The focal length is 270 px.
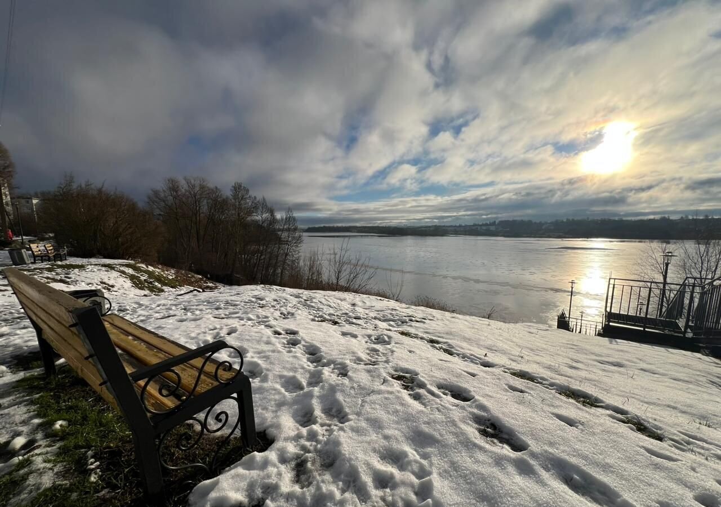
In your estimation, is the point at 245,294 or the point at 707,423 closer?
the point at 707,423

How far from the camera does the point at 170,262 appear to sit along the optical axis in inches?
1112

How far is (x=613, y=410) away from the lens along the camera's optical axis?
278 centimetres

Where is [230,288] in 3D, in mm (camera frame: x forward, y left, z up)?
(8352, 4050, -1098)

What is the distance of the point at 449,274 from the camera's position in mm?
28125

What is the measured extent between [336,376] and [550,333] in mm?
5688

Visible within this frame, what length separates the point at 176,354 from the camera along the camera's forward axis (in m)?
2.22

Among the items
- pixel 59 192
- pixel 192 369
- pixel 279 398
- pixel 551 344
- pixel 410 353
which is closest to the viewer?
pixel 192 369

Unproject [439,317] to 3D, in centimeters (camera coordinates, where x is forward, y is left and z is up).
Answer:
(655, -192, -157)

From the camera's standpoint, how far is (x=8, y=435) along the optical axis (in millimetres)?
1962

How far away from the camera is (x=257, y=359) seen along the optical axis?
337 centimetres

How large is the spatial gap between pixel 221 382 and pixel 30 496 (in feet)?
3.54

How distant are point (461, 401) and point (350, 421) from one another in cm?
114

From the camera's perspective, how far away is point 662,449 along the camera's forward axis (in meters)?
2.12

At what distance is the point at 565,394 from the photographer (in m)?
3.05

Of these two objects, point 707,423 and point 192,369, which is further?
point 707,423

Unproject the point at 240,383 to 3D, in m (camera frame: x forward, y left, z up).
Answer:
(1.94, 0.87, -0.94)

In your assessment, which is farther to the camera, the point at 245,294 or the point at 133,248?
the point at 133,248

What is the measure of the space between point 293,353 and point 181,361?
2091mm

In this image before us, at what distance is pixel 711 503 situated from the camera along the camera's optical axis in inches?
66.8

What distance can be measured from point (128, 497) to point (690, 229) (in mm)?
34413

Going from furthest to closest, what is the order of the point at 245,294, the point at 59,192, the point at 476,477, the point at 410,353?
1. the point at 59,192
2. the point at 245,294
3. the point at 410,353
4. the point at 476,477

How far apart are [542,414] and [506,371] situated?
107 centimetres
